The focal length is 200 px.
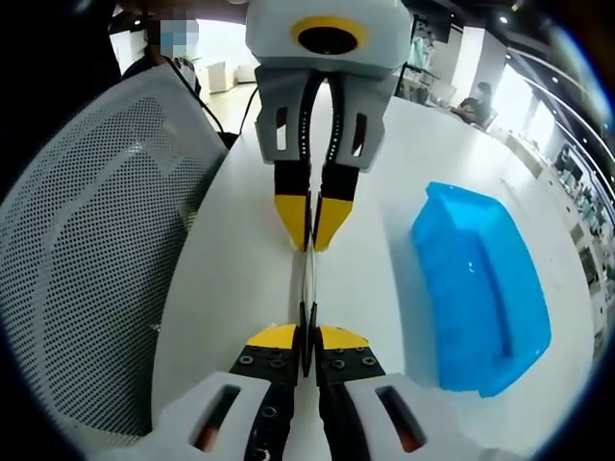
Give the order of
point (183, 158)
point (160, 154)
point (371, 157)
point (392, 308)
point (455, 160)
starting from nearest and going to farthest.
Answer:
point (371, 157) < point (392, 308) < point (160, 154) < point (183, 158) < point (455, 160)

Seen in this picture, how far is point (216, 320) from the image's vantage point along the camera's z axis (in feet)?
0.392

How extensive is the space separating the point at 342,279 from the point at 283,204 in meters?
0.069

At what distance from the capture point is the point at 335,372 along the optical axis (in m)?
0.064

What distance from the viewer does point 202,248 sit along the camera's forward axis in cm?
15.2

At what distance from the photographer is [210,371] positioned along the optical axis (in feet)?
0.319

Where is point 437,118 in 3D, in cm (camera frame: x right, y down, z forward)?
(42.0, -38.4, 49.0)

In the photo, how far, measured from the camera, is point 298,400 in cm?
9.3

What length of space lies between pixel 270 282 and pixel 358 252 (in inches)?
2.92

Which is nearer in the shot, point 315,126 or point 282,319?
point 282,319

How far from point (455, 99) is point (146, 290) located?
3968 millimetres

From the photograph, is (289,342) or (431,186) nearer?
(289,342)

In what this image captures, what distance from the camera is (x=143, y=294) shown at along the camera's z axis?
0.423ft

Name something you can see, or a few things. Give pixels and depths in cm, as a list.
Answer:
- tweezers [307, 279]: 14.5 cm

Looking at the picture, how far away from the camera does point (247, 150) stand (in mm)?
247

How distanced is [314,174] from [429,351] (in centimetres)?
20.6

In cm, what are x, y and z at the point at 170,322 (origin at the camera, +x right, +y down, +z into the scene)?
(-10.1, 6.3, 11.2)

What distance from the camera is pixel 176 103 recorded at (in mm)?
158
